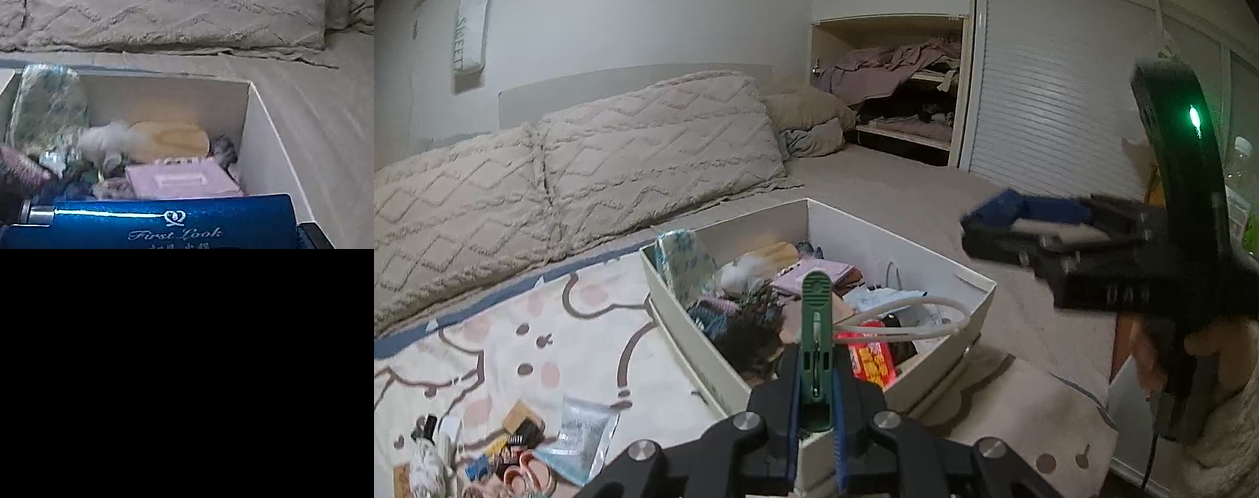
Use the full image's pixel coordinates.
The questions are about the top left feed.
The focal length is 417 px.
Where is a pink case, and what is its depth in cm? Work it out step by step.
Location: (184, 181)
Edge pixels: (129, 181), (230, 176)
Size in pixels = √((230 − 129)² + (181 − 176)²) = 101 px
True size ≈ 9.7 cm
Depth = focal length × true size ÷ size in pixels = 417 × 9.7 ÷ 101 = 40.0 cm
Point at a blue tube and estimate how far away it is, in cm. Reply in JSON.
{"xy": [157, 235], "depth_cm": 10.5}
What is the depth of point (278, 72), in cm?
79.0
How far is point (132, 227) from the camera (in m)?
0.106
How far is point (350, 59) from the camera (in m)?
0.871
